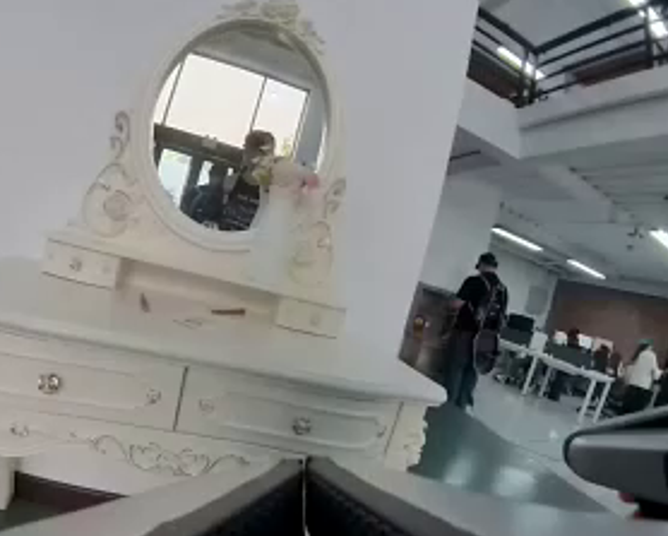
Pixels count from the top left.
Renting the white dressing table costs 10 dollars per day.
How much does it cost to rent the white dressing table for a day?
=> It costs 10 dollars per day.
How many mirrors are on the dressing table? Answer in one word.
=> One
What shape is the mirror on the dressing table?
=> The mirror is oval.
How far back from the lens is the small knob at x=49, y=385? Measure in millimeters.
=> Approximately 432 millimeters
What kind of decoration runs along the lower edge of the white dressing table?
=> Carved scrolling, leafy swirls
